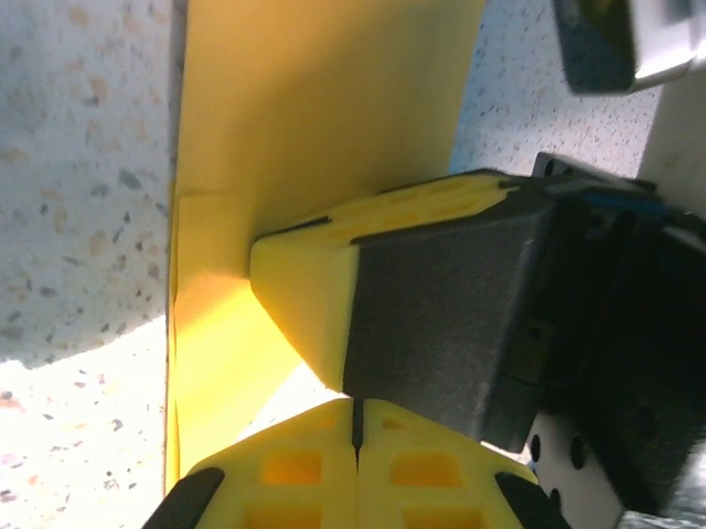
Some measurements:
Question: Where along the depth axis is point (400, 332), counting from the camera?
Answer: 8.8 centimeters

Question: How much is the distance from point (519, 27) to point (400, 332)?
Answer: 13.2 centimeters

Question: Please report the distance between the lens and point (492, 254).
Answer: 7.9 centimeters

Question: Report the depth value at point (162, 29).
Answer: 8.4 centimeters

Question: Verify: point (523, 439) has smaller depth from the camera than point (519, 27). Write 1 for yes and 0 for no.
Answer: 1

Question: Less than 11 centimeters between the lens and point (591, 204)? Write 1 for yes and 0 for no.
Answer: 1

